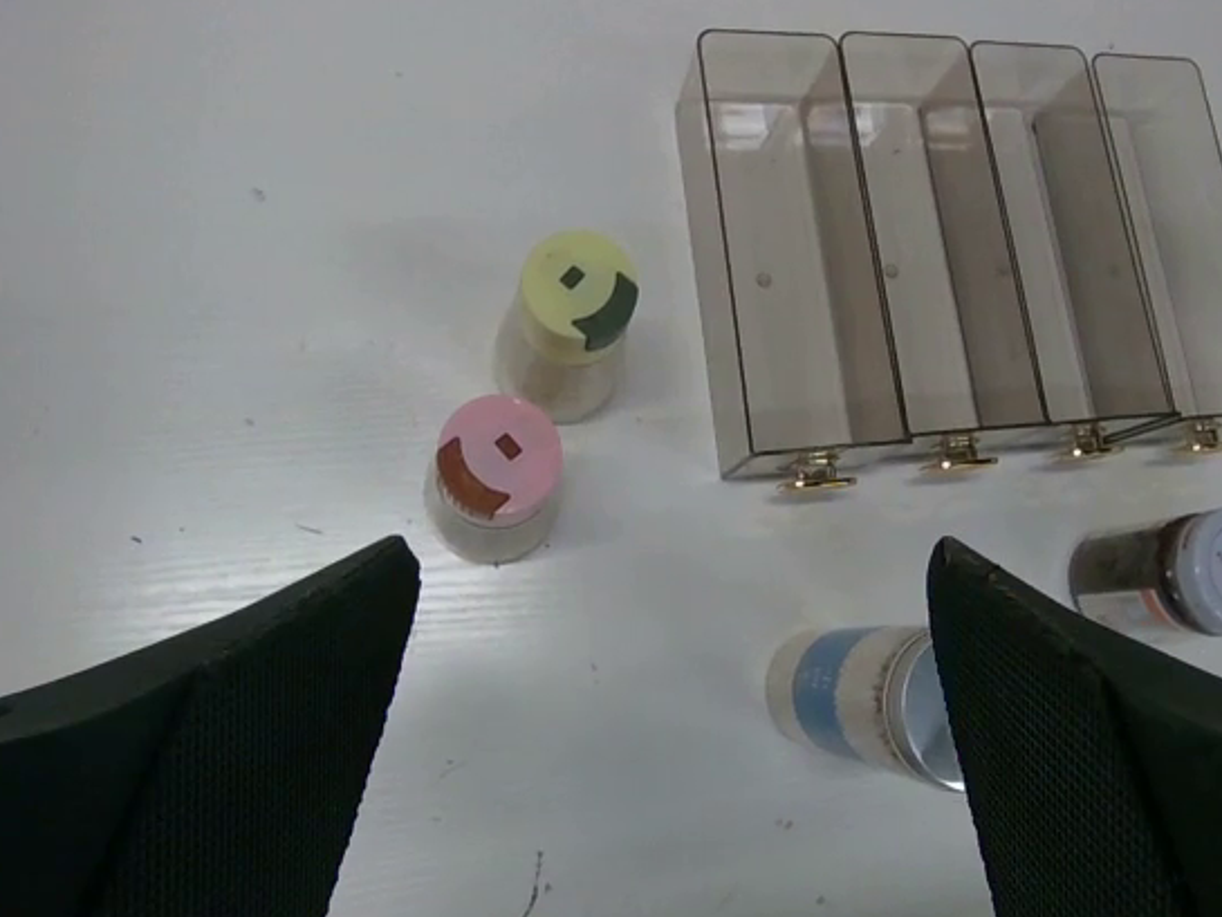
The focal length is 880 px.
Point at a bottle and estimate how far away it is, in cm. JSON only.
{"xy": [1211, 575], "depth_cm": 41.0}
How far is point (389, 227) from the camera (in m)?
0.442
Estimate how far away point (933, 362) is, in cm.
50.7
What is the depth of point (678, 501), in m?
0.451
